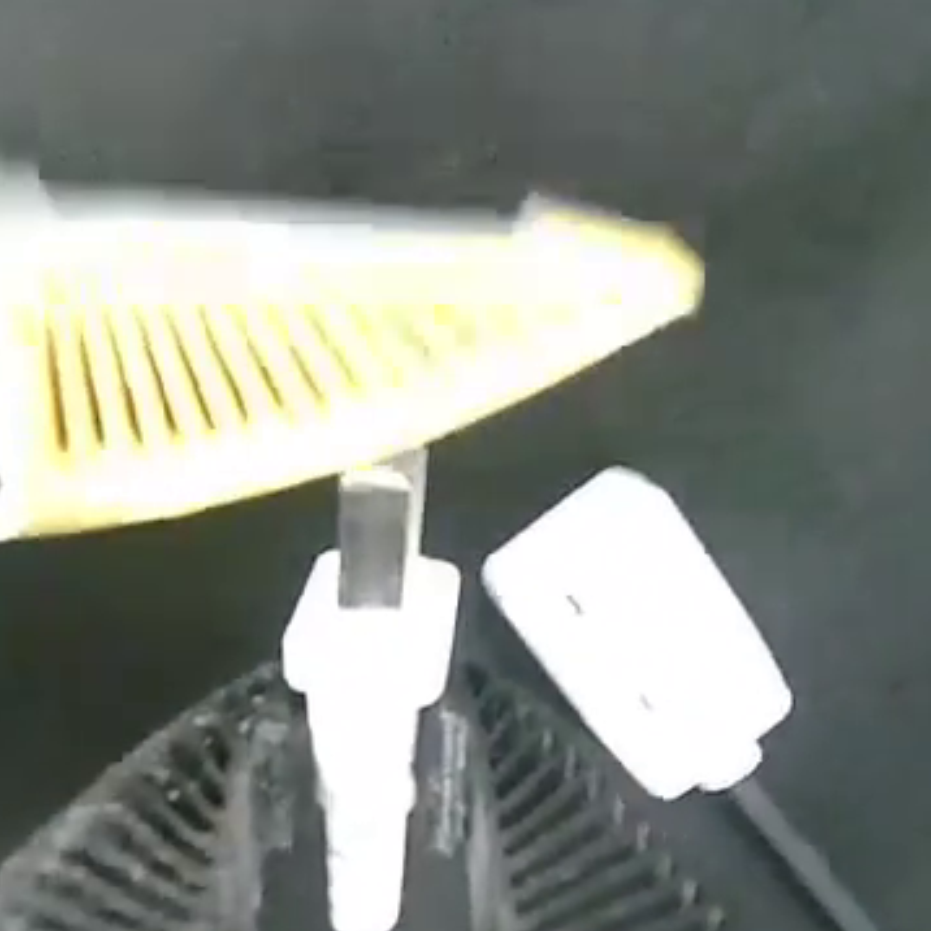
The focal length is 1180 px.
- Would a depth camera at this viewpoint give the white two-prong plug a greater depth reading than the white outlet socket?
- No.
- In a re-render with exponential distance fog, which would show weaker contrast, the white two-prong plug or the white outlet socket?
- The white outlet socket.
- To crop this photo so the white two-prong plug is cut out but the white outlet socket stays in, which side should be trimmed: right or left?
- Left.
- Where would you grab the white outlet socket, its left or right side, to pull it in toward the middle of the image?
- Left.
